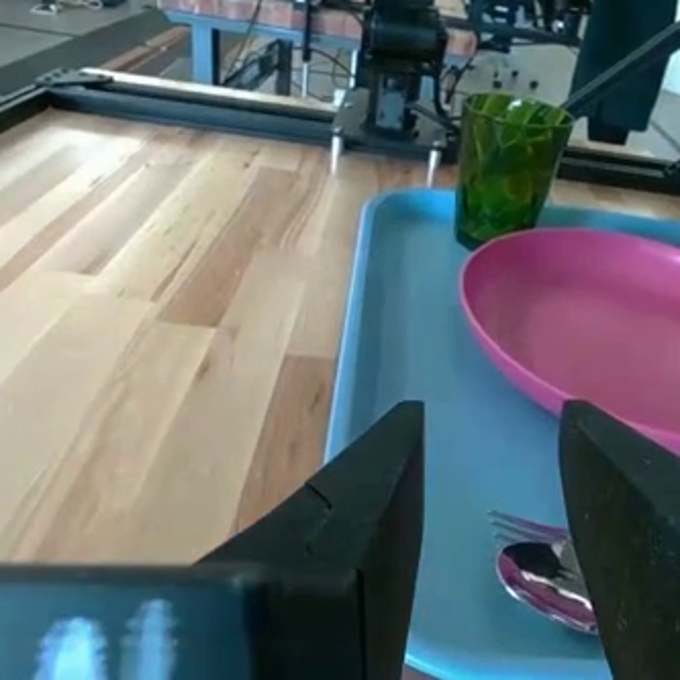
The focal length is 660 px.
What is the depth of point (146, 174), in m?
0.590
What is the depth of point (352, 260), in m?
0.512
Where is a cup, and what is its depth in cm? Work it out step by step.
Location: (513, 127)
Opposite edges: (461, 168), (552, 177)
Size in the image = sqrt((552 - 461)**2 + (177 - 168)**2) = 91 px
True size ~ 7.3 cm
Depth = focal length * true size / size in the image = 660 * 7.3 / 91 = 52.9 cm
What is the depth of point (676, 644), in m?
0.067
